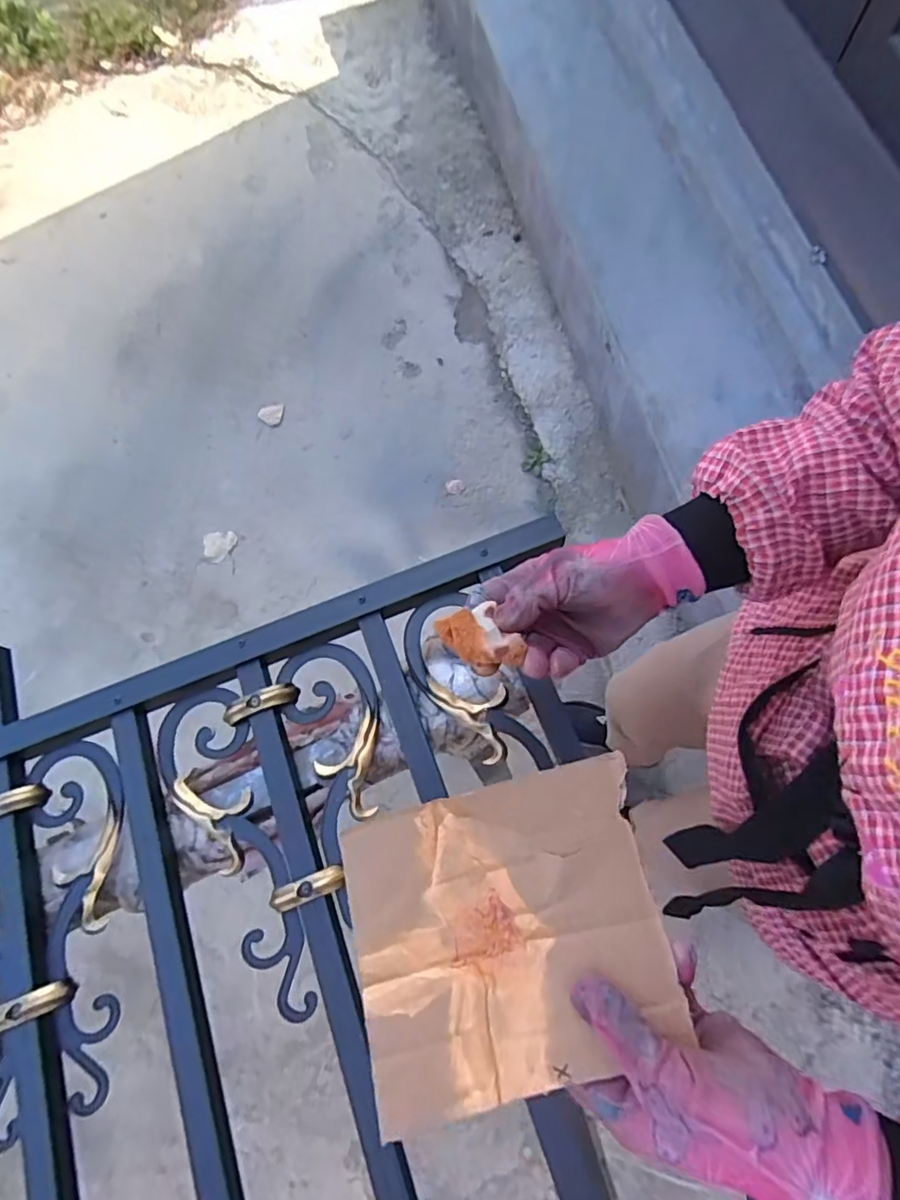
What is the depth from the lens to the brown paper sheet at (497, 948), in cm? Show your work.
Edges: (361, 994), (661, 915)
Actual size parallel to the image plane ≈ 15.8 cm
Apparent size = √((661 − 361)² + (994 − 915)²) = 310 px
Focal length ≈ 580 px
Distance from the camera = focal length × actual size ÷ apparent size = 580 × 15.8 ÷ 310 = 29.6 cm
